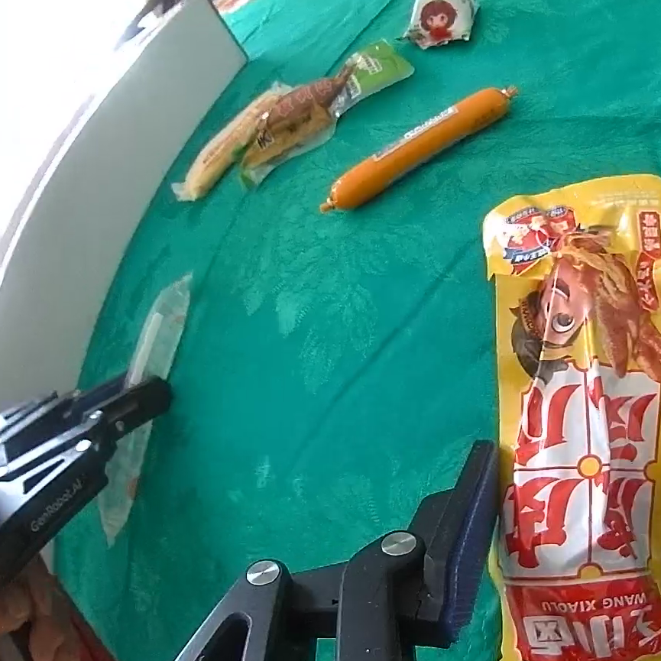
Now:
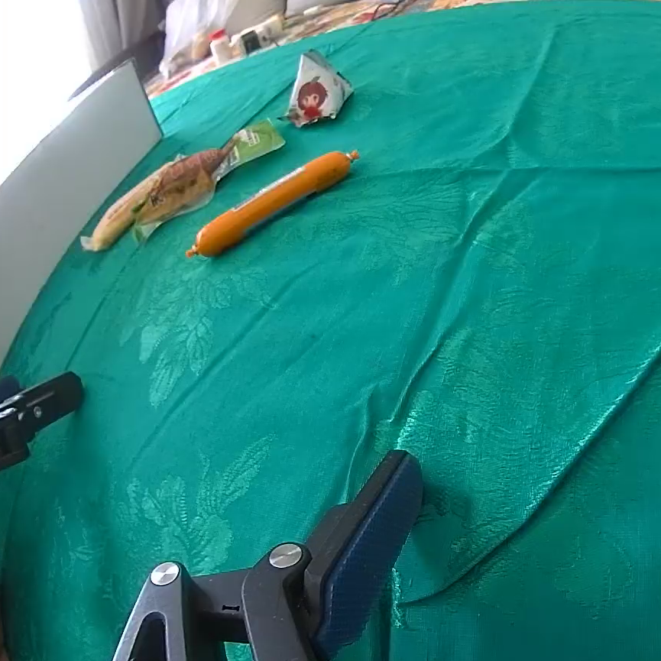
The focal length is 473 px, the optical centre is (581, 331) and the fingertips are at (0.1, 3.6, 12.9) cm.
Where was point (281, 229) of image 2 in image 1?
[437, 179]
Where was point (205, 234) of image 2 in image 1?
[343, 185]
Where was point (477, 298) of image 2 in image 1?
out of view
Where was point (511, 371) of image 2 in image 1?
out of view
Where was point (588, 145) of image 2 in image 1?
out of view
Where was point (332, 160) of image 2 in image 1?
[487, 99]
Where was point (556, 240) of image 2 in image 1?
out of view
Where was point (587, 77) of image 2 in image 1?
out of view
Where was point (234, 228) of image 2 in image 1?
[378, 177]
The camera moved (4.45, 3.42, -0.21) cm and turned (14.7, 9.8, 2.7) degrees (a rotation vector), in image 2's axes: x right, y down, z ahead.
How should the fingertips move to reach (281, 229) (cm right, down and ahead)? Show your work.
Match in image 1: (437, 179)
Lens distortion: too large to triangulate
Estimated depth ≈ 18.3 cm
Right of the camera ≈ -13.9 cm
Down from the camera ≈ -4.7 cm
Offset = (right, down, depth) - fingertips = (-13.9, -4.7, 18.3) - (0.1, 3.6, 12.9) = (-14.0, -8.3, 5.4) cm
Between the fingers? no
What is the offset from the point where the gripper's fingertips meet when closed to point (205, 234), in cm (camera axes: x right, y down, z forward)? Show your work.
Match in image 1: (343, 185)
Lens distortion: too large to triangulate
Estimated depth ≈ 16.7 cm
Right of the camera ≈ -17.8 cm
Down from the camera ≈ -4.6 cm
Offset = (right, down, depth) - fingertips = (-17.8, -4.6, 16.7) - (0.1, 3.6, 12.9) = (-17.9, -8.2, 3.8) cm
Between the fingers? no
